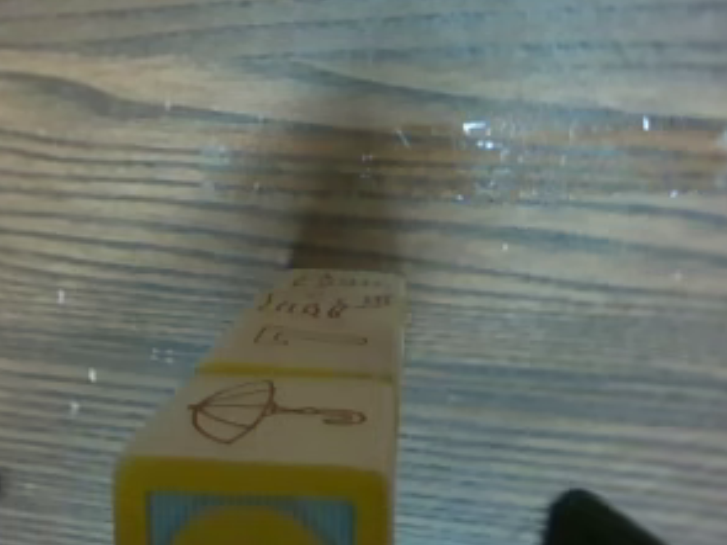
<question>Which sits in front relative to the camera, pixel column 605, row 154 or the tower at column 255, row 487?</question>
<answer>The tower at column 255, row 487, by the look of it.</answer>
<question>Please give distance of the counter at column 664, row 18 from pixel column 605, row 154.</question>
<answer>Best guess: 0.034 meters.</answer>
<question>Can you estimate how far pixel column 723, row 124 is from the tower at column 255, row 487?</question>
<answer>My estimate is 0.158 meters.</answer>
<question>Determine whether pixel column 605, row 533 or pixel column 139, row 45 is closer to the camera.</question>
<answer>It looks like pixel column 605, row 533 is nearer.</answer>
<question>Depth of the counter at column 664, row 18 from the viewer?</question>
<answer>0.190 meters, roughly.</answer>
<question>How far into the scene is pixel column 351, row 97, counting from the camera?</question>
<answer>The camera is 0.196 meters from pixel column 351, row 97.</answer>
